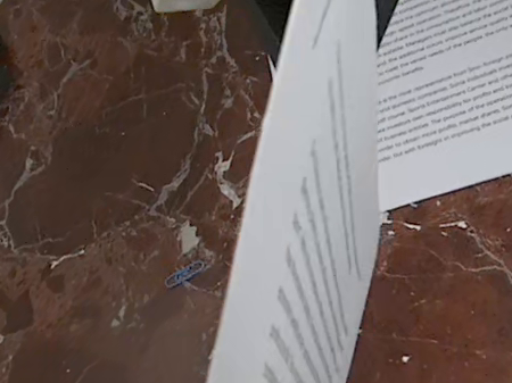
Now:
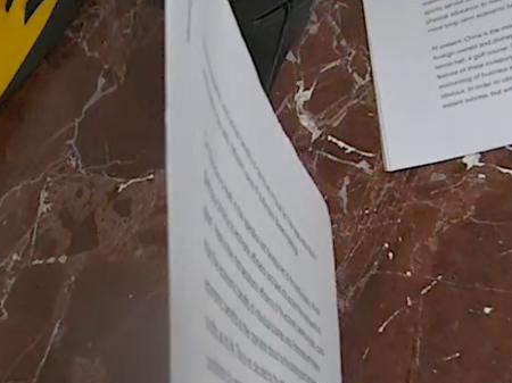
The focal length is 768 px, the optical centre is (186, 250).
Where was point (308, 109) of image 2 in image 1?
[227, 179]
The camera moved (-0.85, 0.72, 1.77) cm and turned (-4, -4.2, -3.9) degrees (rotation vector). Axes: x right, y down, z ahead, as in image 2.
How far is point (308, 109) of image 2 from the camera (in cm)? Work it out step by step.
Match in image 1: (227, 179)
Lens distortion: small, but non-square pixels can throw off triangulation
Estimated depth ≈ 48.6 cm
